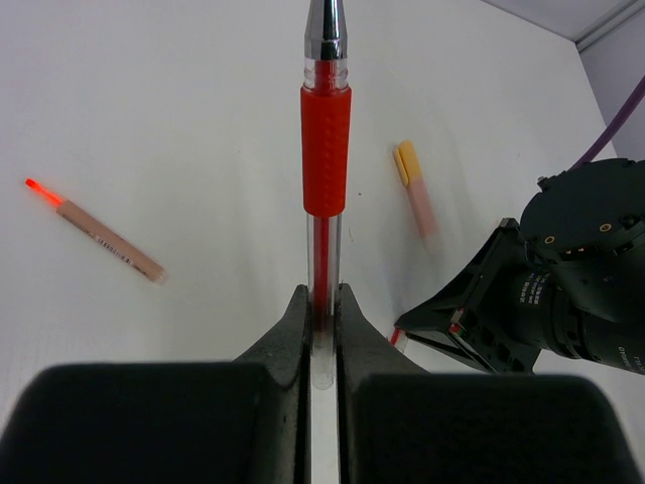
depth from camera for pixel (462, 312)
[centimetres] Tell me briefly.
Answer:
Pixel (462, 312) appears at a camera distance of 26.8 cm.
What's the depth to pixel (556, 123), in centimetres? Tell me briefly.
Answer:
The camera is separated from pixel (556, 123) by 61.3 cm.
Which has more distance from the camera: pixel (341, 182) or pixel (374, 154)? Tell me briefly.
Answer:
Of the pair pixel (374, 154) and pixel (341, 182), the one farther out is pixel (374, 154).
